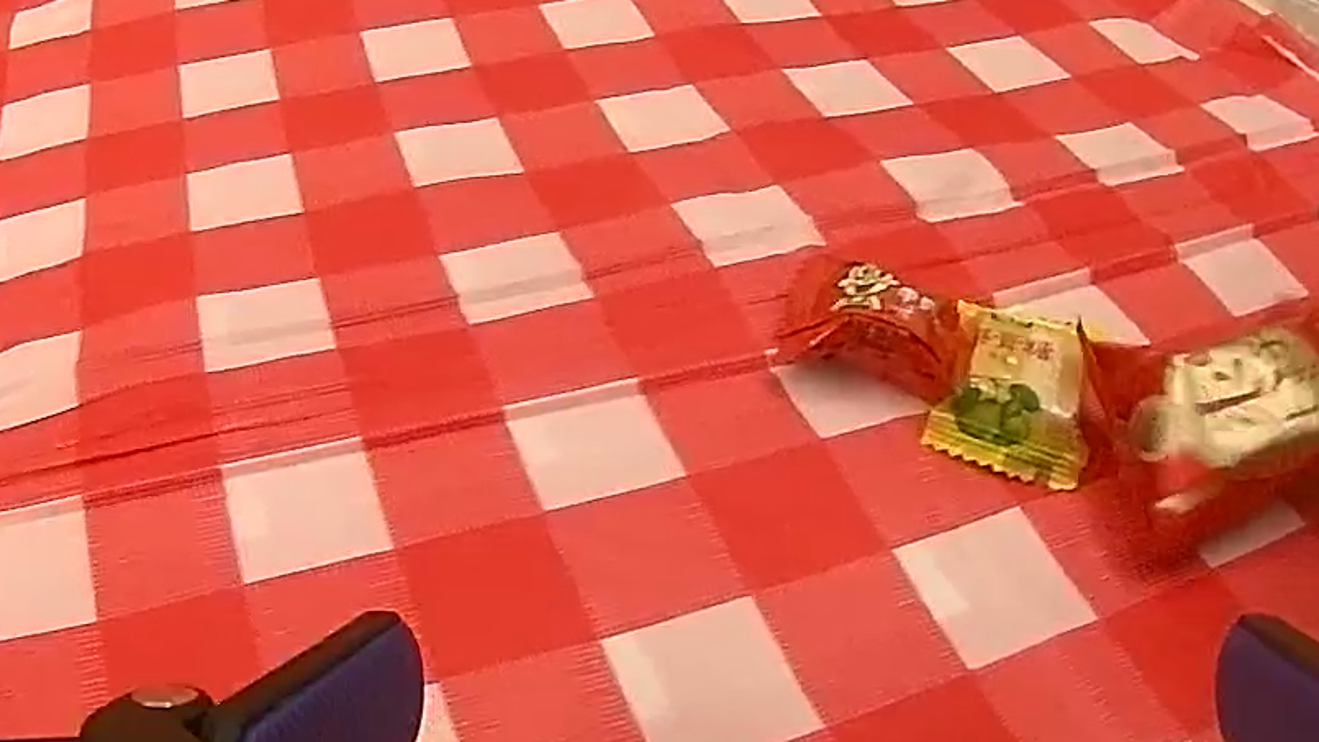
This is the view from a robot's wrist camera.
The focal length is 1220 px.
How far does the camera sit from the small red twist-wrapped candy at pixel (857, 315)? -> ~25 centimetres
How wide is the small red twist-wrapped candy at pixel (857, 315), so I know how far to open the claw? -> ~2 centimetres
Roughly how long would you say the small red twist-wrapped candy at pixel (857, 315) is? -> ~4 centimetres
